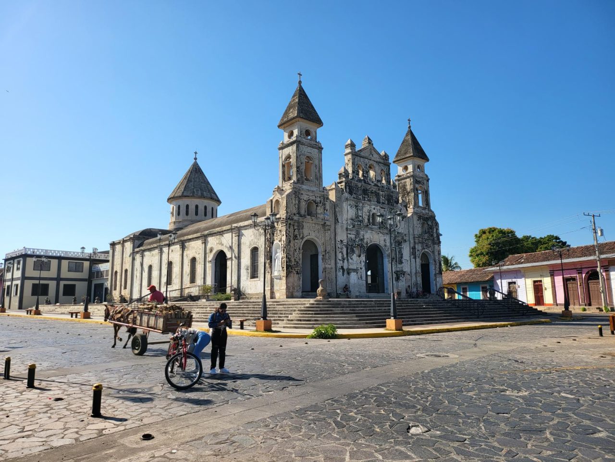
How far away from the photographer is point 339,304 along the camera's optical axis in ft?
73.4

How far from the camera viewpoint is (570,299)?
38656mm

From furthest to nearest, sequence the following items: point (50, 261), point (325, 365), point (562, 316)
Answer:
1. point (50, 261)
2. point (562, 316)
3. point (325, 365)

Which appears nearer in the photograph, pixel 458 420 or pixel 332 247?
pixel 458 420

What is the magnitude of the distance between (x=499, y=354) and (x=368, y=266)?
2212 centimetres

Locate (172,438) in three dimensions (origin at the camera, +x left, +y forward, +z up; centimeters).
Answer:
(155, 484, -238)

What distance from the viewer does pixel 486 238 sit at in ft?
189

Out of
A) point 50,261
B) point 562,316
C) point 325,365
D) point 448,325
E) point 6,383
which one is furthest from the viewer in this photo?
point 50,261

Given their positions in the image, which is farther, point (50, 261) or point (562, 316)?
point (50, 261)

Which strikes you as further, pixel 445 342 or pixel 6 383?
pixel 445 342

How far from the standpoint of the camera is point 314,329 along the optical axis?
16641 millimetres

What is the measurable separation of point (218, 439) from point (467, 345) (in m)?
10.7

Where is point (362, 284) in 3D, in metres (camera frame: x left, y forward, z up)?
(-3.95, 30.14, -3.84)

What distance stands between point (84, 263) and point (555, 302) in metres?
56.6

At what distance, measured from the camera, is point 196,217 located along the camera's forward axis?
4519cm

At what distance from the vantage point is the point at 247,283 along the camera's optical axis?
29.6m

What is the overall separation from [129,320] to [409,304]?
17.3 m

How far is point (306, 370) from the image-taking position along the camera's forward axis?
28.8ft

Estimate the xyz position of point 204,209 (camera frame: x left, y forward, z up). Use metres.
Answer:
(11.15, 45.66, 2.38)

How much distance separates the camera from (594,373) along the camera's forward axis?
26.7 ft

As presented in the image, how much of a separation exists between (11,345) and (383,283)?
24.0 metres

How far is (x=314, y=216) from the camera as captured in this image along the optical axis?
2866 centimetres

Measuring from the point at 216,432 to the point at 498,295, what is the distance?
153 feet
